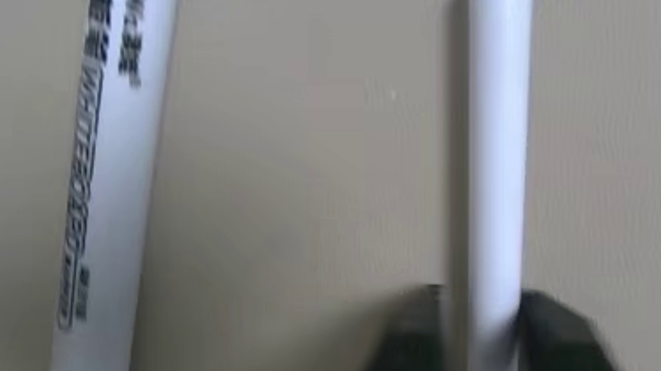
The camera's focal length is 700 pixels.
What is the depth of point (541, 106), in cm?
12.4
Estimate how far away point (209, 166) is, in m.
0.14
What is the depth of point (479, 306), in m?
0.13
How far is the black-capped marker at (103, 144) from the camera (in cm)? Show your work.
Real span ≈ 1.4 cm
Endpoints: (73, 141), (155, 150)
Span in the image = sqrt((155 - 73)^2 + (150 - 141)^2) = 82 px
Depth = focal length * real span / span in the image = 700 * 1.4 / 82 = 12.0 cm
